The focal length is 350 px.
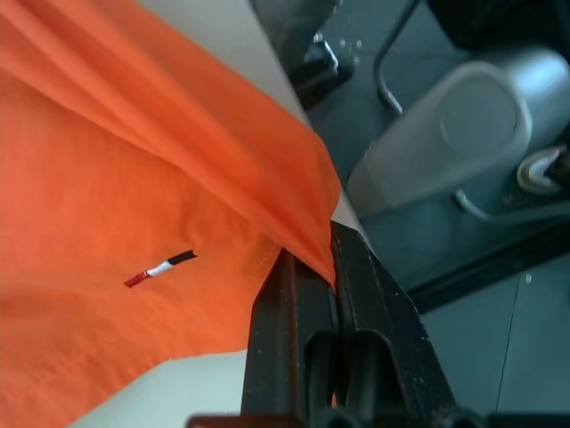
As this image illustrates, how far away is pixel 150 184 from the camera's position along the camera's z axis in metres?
0.108

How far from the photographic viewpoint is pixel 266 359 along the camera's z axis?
0.191ft

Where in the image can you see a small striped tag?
(159,267)

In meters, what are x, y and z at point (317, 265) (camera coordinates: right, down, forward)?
(0.006, 0.010, 0.070)

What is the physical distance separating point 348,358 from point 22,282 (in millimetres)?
146

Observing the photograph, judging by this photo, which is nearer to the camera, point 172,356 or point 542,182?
point 172,356

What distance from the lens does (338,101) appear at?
0.864m

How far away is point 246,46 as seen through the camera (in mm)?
148

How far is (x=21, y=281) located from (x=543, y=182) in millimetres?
945

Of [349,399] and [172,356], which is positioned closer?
[349,399]

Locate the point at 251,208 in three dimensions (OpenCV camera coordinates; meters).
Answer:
(-0.007, -0.001, 0.074)

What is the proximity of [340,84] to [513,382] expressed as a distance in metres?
0.818

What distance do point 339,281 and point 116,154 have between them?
80 mm

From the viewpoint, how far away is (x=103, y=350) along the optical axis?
15.6 cm

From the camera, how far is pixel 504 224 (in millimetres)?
816

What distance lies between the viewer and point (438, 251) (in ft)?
2.734

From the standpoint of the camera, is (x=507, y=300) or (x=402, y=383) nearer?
(x=402, y=383)

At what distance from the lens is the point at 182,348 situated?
0.142 m
